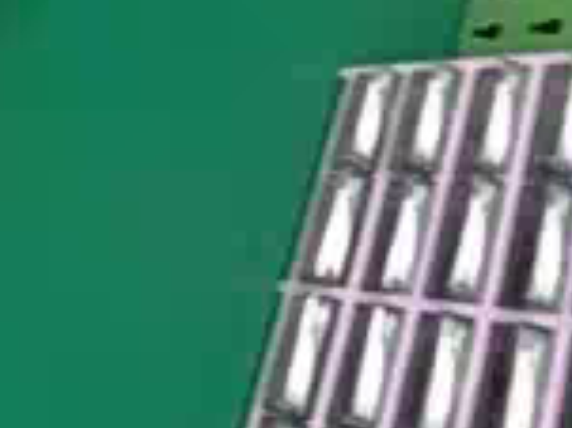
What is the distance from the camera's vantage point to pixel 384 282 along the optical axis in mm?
495

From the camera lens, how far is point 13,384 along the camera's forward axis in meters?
0.367

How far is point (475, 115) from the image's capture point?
514 millimetres

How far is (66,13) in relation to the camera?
0.382 m

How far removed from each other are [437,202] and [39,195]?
0.779 ft

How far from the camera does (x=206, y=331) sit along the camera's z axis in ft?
1.568

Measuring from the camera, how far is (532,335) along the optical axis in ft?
1.439

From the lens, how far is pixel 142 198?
0.430 meters

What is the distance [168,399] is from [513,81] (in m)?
0.275

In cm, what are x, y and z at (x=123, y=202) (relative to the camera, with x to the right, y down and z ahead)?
(-8.6, -0.6, 42.0)

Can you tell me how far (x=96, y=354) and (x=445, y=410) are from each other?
0.608 ft

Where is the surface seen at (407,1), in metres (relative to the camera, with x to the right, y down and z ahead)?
(0.092, -0.166, 0.653)

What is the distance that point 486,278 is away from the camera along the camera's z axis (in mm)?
466

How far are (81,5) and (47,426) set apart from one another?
8.05 inches

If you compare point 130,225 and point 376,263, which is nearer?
point 130,225

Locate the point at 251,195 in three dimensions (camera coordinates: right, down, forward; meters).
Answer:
(-0.023, -0.012, 0.508)

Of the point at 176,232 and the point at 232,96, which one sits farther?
the point at 232,96

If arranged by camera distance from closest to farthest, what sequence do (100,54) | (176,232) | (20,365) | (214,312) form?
1. (20,365)
2. (100,54)
3. (176,232)
4. (214,312)

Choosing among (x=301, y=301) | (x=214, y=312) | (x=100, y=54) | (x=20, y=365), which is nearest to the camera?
(x=20, y=365)

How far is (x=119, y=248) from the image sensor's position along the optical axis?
418mm

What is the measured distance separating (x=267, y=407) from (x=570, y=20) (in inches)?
15.94

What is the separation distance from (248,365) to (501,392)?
151 millimetres
